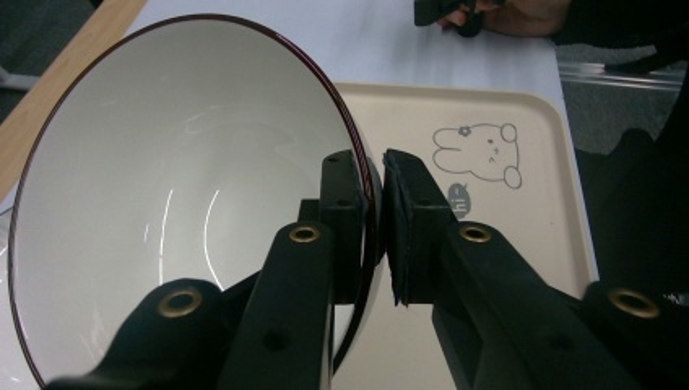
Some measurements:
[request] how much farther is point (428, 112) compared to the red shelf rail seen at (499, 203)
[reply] I'd need a view that shows the red shelf rail, and this one doesn't.
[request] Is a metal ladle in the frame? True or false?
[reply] false
[request] Say whether the bowl seen at (174, 174) sits closer to the lens than point (13, 155) does. True or false?
[reply] true
